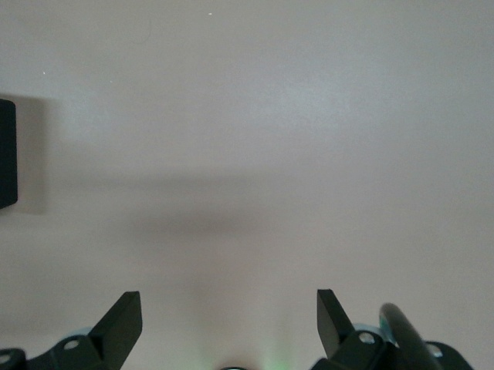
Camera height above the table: 624 millimetres
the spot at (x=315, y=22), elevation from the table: 0 millimetres
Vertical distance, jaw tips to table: 474 millimetres
